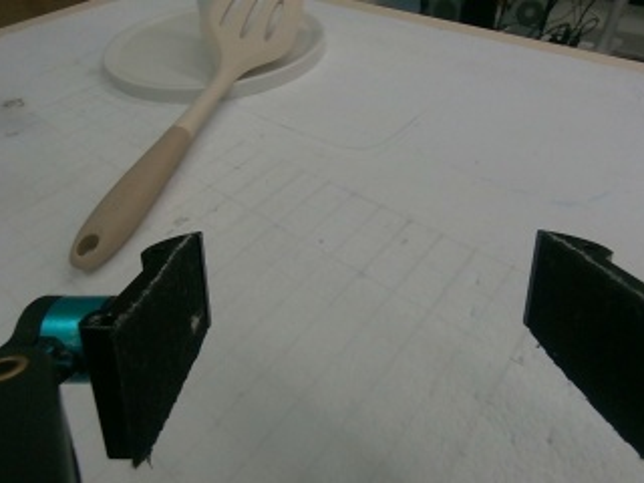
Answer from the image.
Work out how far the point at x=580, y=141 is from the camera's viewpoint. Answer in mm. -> Roughly 290mm.
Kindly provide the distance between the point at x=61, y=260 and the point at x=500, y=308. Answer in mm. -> Roughly 227mm.
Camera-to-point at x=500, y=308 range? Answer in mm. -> Roughly 201mm.
